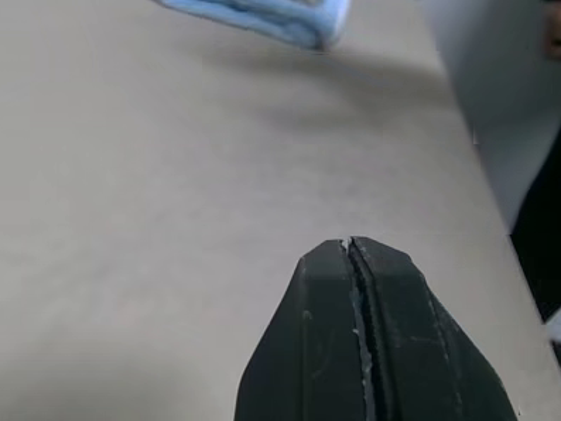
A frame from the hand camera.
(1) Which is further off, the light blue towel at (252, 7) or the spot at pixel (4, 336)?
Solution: My answer is the light blue towel at (252, 7).
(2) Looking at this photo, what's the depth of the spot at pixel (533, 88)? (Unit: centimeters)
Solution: I'd estimate 85.1 cm.
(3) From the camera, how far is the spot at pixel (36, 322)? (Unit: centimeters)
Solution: That's 19.7 cm.
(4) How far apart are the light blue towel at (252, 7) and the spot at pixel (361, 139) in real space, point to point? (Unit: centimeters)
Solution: 18.3 cm
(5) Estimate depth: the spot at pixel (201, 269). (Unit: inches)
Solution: Close to 9.4 in.
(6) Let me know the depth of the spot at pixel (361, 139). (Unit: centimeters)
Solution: Depth: 37.1 cm.
